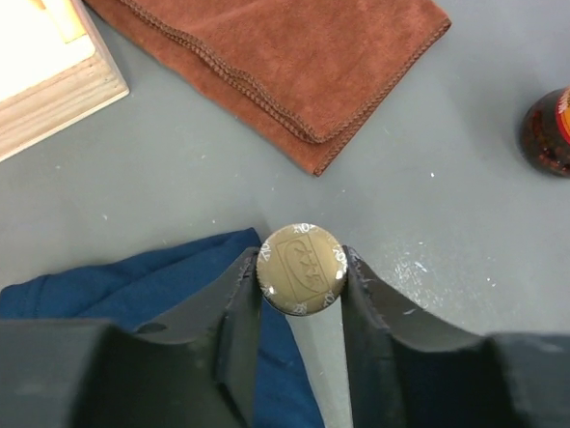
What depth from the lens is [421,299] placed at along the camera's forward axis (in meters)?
0.260

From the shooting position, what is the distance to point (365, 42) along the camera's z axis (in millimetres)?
284

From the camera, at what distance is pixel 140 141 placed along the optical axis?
0.284m

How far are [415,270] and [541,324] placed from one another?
0.312 ft

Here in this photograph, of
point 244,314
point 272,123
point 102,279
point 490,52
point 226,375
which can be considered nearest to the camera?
point 226,375

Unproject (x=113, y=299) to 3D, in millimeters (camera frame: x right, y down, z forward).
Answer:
(-106, 53, 237)

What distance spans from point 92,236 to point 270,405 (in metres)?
0.168

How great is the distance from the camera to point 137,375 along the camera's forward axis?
48 millimetres

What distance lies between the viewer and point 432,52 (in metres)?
0.293

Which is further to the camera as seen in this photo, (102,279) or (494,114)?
(494,114)

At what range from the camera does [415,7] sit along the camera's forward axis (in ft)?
0.942

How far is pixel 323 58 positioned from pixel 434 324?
9.81 inches

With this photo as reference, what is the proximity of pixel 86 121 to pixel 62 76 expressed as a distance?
48 millimetres

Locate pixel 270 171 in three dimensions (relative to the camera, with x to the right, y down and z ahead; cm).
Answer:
(-1.0, -3.1, 27.8)

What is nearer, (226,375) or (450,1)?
(226,375)

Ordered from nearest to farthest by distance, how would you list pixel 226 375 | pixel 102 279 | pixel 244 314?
pixel 226 375, pixel 244 314, pixel 102 279

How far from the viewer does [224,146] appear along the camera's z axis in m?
0.282

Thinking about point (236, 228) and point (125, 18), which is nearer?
point (236, 228)

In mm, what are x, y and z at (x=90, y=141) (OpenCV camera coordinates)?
(-145, -54, 284)

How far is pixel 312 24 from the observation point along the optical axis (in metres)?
0.286

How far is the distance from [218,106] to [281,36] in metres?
0.072

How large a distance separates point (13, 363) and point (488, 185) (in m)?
0.299

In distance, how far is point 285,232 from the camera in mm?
118
